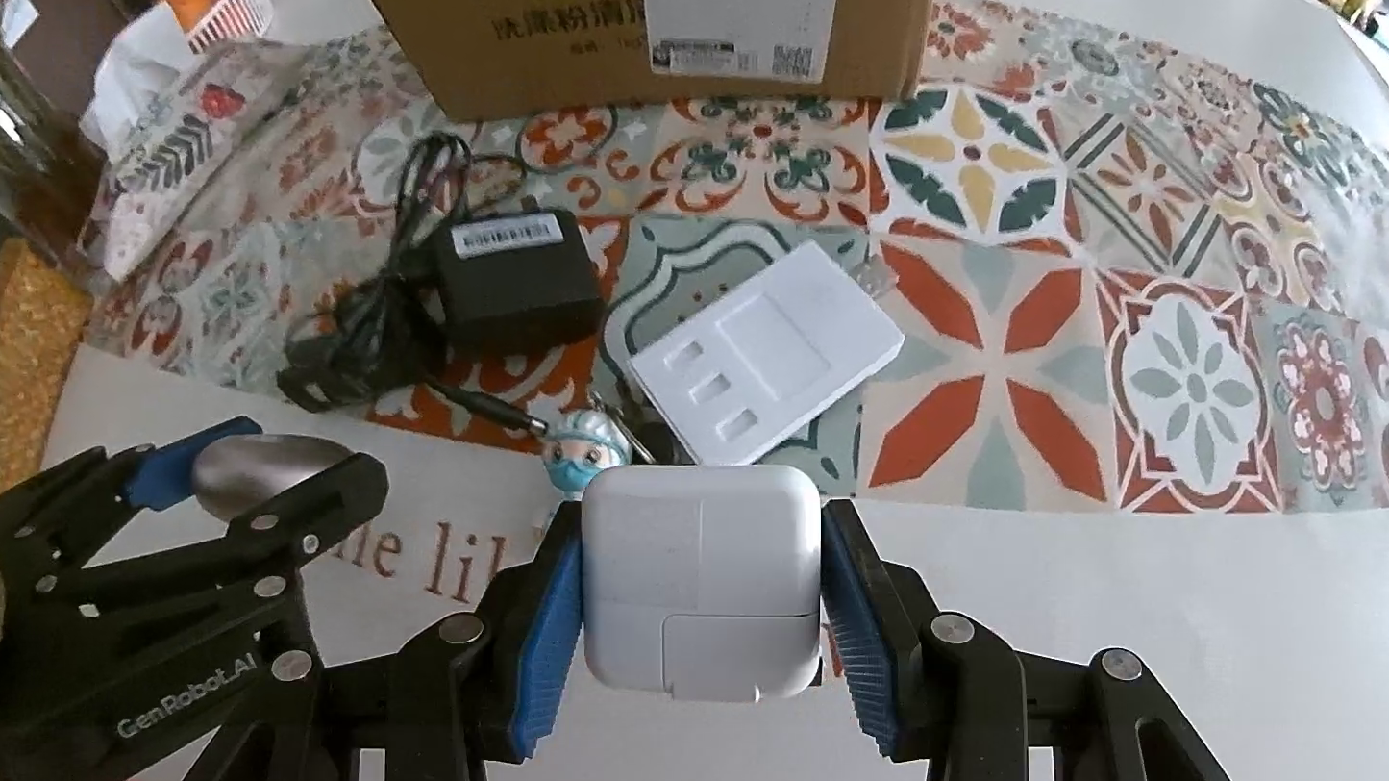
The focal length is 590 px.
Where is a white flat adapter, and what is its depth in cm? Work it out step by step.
Pixel: (758, 357)
Edges: (671, 426), (861, 287)
Apparent span = √((861 - 671)² + (426 - 287)²) = 235 px
Real span ≈ 7.5 cm
Depth = focal length · real span / apparent span = 590 · 7.5 / 235 = 18.8 cm
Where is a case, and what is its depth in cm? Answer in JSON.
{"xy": [259, 463], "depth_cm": 13.5}
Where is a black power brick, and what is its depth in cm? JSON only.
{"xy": [513, 280], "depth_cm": 18.4}
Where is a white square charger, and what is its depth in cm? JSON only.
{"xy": [701, 583], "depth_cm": 9.5}
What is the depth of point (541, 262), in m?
0.191
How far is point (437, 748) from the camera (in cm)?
5.1
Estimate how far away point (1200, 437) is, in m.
0.163
